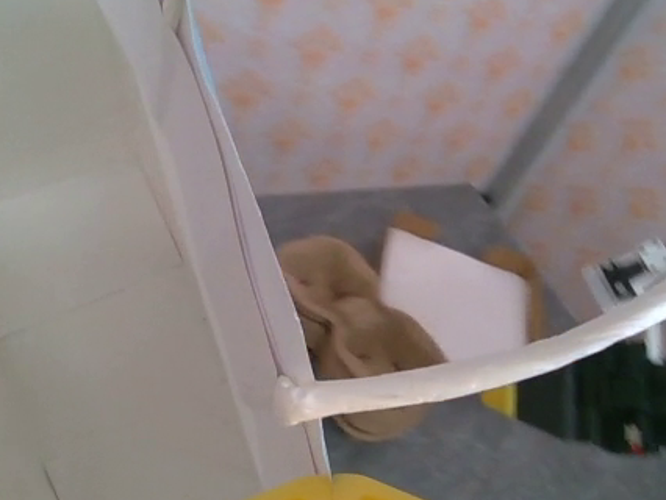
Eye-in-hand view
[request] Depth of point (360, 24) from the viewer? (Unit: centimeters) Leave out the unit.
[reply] 70.8
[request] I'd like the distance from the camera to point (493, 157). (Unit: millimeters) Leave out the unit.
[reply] 1004
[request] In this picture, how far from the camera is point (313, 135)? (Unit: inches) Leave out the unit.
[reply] 31.7
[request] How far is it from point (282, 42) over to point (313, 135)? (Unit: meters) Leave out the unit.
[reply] 0.147
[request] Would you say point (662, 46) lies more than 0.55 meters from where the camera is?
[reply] yes
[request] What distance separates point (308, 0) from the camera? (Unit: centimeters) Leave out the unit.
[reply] 65.9
